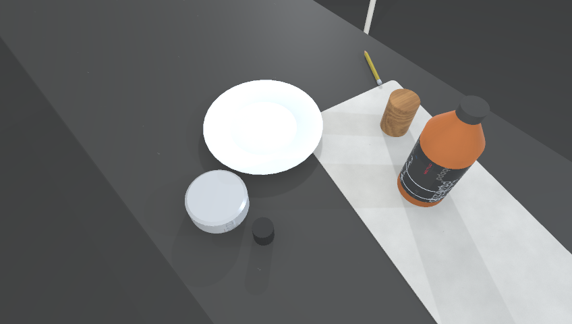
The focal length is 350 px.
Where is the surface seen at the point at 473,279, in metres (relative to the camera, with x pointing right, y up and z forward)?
(0.239, -0.149, 0.448)

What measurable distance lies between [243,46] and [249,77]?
8.4 centimetres

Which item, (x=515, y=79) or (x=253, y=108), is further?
(x=515, y=79)

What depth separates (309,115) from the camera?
0.58m

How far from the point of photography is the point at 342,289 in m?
0.44

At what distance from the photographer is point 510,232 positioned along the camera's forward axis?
1.578ft

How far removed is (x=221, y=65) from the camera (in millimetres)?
659

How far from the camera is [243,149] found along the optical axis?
0.55m

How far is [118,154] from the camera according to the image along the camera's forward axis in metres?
0.55

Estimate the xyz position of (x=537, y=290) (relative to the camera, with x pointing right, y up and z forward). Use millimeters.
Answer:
(315, -161, 440)

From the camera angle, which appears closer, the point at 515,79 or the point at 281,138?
the point at 281,138

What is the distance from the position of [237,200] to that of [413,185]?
0.24 m

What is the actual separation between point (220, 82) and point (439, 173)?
1.318ft

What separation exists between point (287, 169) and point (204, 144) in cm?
14.6

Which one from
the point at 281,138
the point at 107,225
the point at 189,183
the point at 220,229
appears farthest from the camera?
the point at 107,225

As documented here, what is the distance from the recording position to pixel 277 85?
0.61m

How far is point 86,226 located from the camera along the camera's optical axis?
1.37 meters
